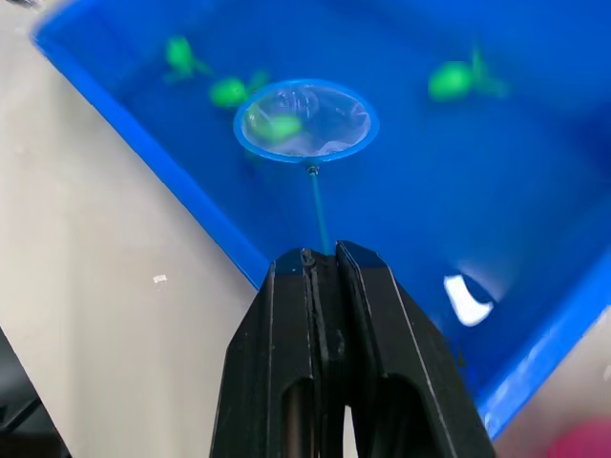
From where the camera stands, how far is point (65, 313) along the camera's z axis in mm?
228

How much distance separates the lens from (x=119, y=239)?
23.7cm

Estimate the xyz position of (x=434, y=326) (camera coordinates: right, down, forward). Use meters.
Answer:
(0.022, 0.017, 0.062)

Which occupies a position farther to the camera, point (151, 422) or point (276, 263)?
point (151, 422)

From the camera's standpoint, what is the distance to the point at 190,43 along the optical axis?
255 millimetres

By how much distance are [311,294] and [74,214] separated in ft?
0.796

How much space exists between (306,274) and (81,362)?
203 millimetres

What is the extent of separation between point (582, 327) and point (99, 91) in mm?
241

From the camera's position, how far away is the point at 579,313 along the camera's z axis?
11.2cm

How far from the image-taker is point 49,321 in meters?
0.229

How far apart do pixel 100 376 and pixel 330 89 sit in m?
0.205

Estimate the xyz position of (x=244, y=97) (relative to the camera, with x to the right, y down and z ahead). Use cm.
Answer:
(-3.8, -8.0, 23.2)

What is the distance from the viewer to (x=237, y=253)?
0.142 m

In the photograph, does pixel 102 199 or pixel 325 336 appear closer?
pixel 325 336

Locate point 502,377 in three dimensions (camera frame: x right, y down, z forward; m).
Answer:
(0.059, 0.046, 0.111)

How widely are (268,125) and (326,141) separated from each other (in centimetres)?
3.2

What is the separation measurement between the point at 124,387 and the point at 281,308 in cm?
18.6

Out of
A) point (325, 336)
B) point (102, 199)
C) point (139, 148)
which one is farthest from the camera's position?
point (102, 199)

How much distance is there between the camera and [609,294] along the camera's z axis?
11.2cm

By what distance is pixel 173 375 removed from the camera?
200 mm

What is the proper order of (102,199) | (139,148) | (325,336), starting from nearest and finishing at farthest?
(325,336)
(139,148)
(102,199)

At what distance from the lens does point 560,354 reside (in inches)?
4.38

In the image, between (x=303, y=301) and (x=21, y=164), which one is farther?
(x=21, y=164)
